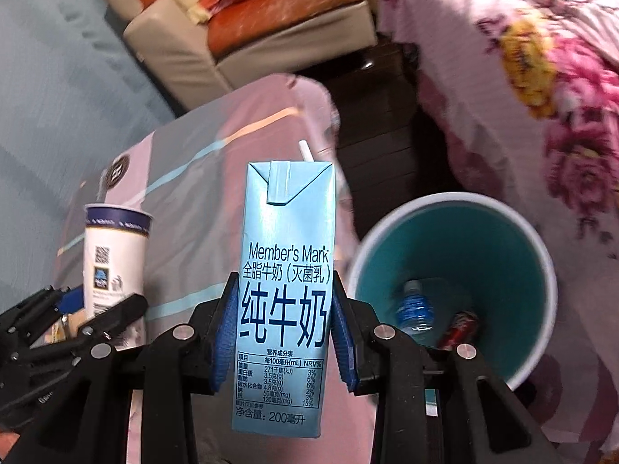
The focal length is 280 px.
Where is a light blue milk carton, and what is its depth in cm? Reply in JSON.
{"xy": [286, 281], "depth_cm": 10.3}
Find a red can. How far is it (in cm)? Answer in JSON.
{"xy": [461, 327], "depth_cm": 34.9}
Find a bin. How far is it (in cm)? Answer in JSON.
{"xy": [511, 259], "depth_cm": 24.6}
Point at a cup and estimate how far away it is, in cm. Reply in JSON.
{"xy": [116, 254], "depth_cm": 16.4}
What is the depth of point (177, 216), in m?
0.35
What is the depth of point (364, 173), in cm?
89.3
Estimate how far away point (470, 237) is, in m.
0.30
